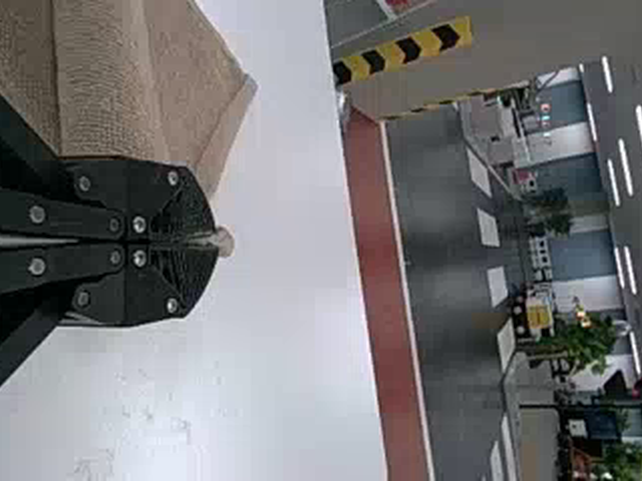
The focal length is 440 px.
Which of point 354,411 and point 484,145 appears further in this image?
point 484,145

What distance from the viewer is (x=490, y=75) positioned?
2394 millimetres

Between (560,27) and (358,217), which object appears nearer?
(560,27)

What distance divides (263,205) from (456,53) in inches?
83.99

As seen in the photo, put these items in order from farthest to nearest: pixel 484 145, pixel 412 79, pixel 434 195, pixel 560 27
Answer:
1. pixel 484 145
2. pixel 434 195
3. pixel 412 79
4. pixel 560 27

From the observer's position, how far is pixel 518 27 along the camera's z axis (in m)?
1.94

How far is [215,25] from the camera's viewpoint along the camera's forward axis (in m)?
0.35

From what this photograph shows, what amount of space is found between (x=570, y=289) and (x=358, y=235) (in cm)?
1381.7

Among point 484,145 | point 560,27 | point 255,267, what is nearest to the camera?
point 255,267

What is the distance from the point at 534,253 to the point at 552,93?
5.26m

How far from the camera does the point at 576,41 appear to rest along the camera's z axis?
2105mm

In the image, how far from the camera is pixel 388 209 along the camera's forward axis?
3023 millimetres

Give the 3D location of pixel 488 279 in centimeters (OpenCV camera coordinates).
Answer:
(251.7, 58.8, 633.5)

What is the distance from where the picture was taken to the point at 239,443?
0.30 meters

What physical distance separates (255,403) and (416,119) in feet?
13.63

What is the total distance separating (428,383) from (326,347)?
305.3 centimetres

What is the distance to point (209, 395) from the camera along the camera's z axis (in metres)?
0.29

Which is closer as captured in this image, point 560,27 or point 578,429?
point 560,27

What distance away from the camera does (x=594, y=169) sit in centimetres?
1299.8

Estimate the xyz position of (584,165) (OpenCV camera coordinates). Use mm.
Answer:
(8431, -2410, 13130)

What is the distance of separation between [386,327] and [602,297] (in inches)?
541.53

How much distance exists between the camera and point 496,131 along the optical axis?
6434 mm

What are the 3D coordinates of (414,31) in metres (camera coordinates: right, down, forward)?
(0.452, -1.014, 2.059)
